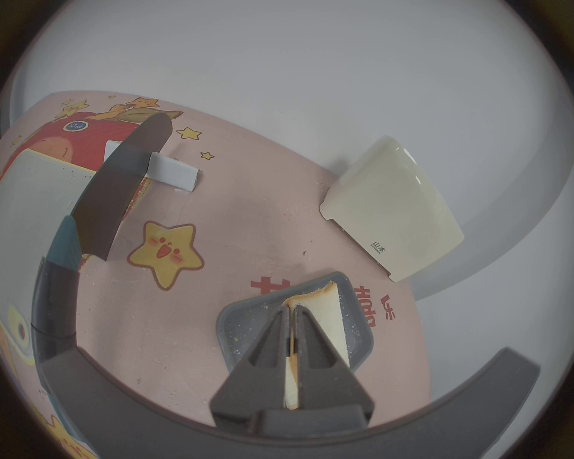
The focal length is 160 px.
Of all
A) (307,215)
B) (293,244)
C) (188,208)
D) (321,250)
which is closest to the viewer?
(188,208)

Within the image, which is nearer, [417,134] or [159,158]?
[159,158]

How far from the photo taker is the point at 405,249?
22.7cm

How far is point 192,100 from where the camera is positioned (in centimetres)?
23.9

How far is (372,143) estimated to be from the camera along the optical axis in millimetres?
342

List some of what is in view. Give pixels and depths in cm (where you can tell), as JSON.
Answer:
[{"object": "teal handle", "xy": [63, 245]}, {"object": "dark blade", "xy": [120, 185]}, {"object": "small white block", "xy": [171, 171], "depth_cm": 13.2}, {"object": "white cutting board", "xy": [29, 203]}, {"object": "grey tray", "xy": [239, 325], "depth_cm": 10.6}]

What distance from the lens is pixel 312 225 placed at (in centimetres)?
23.4

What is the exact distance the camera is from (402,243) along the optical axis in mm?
223

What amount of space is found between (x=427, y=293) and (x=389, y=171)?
1026mm

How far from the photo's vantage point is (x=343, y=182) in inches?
9.59

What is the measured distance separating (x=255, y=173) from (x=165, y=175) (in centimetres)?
13.0

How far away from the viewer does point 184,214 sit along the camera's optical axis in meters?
0.136

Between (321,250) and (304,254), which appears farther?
(321,250)

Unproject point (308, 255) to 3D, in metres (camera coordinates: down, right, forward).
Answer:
(0.032, 0.024, 0.194)

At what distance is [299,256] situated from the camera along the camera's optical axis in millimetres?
185

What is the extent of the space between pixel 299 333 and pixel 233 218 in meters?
0.133

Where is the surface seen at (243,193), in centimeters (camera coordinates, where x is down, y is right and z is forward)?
(-4.7, -5.8, 19.4)

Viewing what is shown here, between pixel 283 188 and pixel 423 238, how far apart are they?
0.241 metres
